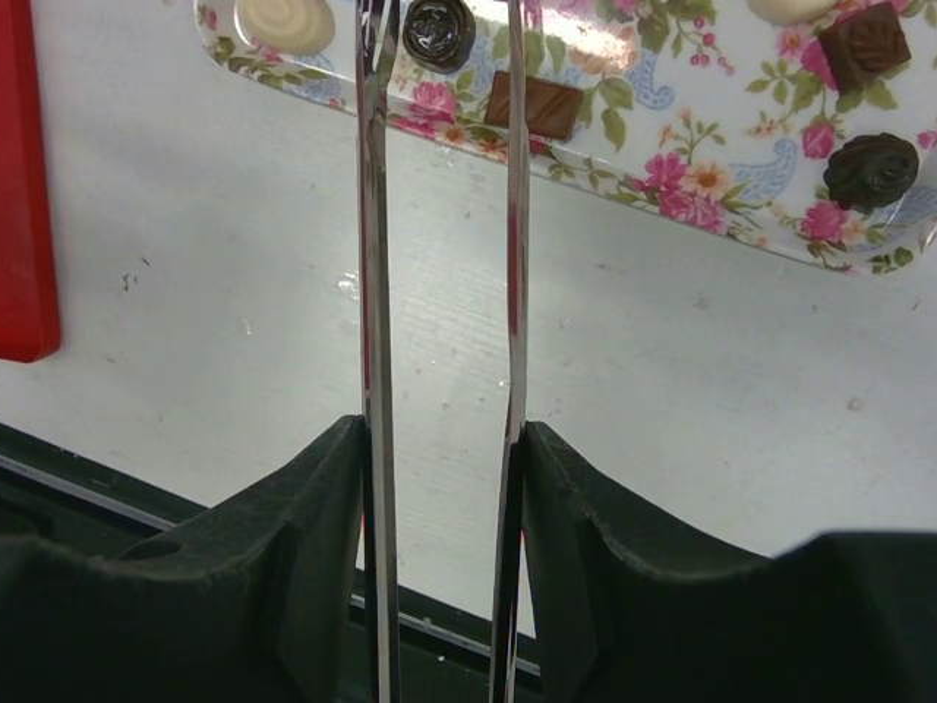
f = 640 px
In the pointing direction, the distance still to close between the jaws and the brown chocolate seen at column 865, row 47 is 0.134 m.
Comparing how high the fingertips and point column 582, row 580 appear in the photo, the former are higher.
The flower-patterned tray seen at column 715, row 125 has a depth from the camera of 0.242 m.
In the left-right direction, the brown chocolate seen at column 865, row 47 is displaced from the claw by 0.144 m to the right.
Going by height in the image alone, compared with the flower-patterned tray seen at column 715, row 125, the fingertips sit lower.
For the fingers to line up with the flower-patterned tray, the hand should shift 0.104 m to the right.
